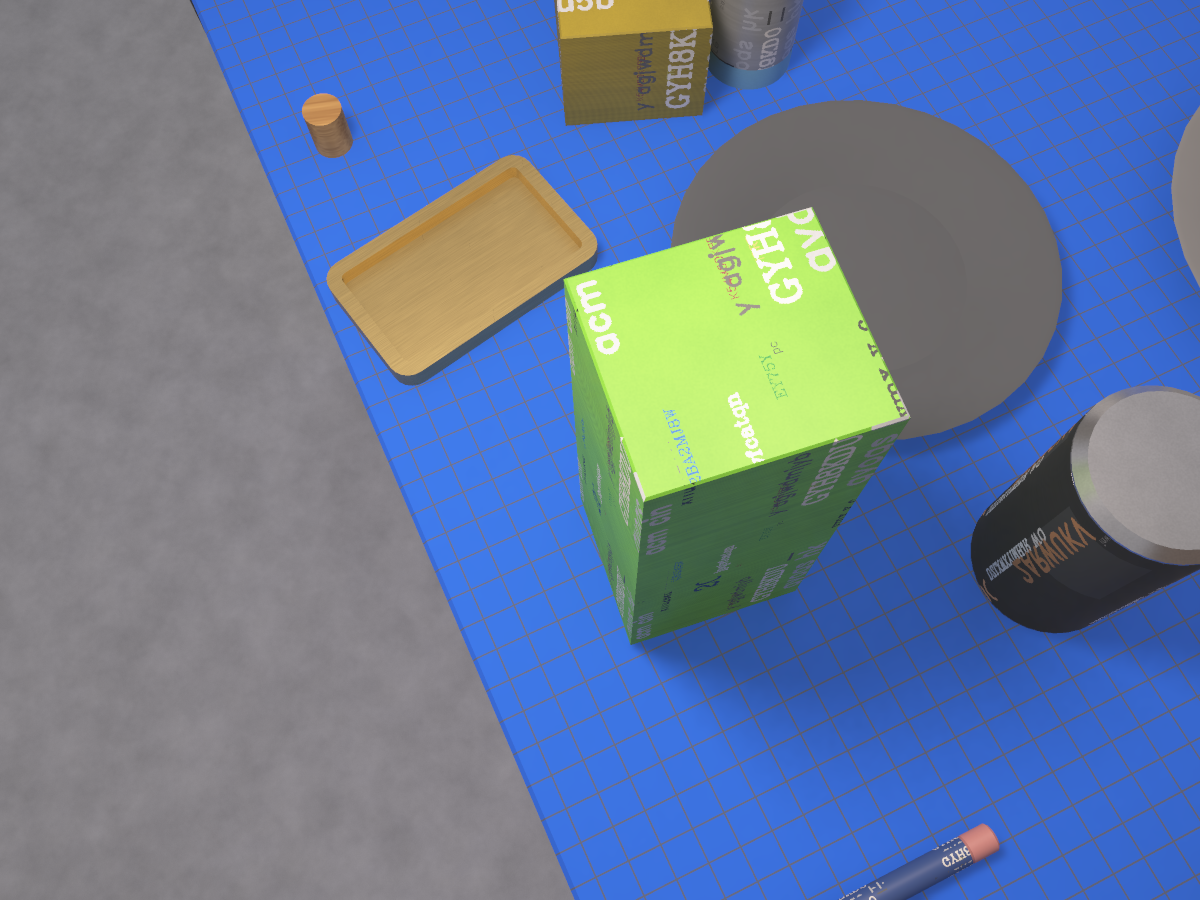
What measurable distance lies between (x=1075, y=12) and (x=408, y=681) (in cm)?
105.5

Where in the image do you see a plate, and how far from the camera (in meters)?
[904, 242], 0.542 meters

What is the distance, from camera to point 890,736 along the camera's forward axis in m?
0.461

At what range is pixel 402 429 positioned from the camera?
513mm

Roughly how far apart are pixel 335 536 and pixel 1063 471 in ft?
3.832

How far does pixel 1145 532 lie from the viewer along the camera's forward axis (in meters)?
0.366

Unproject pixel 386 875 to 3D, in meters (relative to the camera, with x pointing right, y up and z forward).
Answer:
(-0.251, -0.500, 1.281)

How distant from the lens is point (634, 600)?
15.61 inches

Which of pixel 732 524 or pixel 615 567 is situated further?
pixel 615 567

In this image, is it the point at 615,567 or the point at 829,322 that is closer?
the point at 829,322

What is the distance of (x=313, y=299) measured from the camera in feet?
5.109

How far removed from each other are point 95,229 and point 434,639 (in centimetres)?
80.6

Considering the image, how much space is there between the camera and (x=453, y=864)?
1285 mm

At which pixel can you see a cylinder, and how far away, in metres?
(327, 125), 0.544 metres

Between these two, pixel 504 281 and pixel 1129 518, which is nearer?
pixel 1129 518

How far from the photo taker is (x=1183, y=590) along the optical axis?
0.482 meters

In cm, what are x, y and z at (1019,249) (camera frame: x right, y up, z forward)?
(20.4, 9.7, 52.9)

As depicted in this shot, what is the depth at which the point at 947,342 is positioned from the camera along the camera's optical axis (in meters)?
0.522

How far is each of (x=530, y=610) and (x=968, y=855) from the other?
204mm
